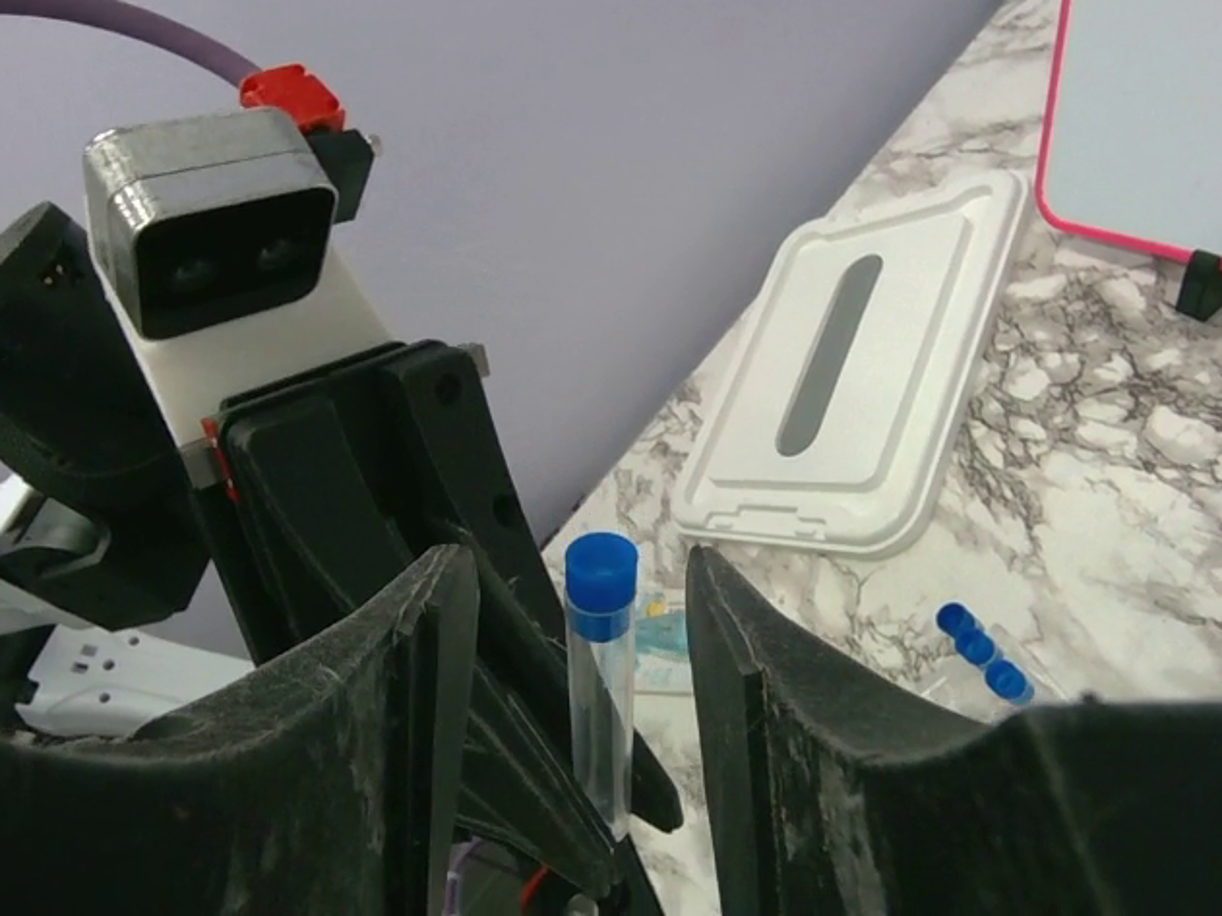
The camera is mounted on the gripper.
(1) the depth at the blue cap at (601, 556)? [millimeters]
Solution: 146 millimeters or so.
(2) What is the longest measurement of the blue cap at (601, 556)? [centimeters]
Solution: Roughly 1.9 centimeters at its longest.
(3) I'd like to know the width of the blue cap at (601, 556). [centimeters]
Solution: Maybe 1.2 centimeters.
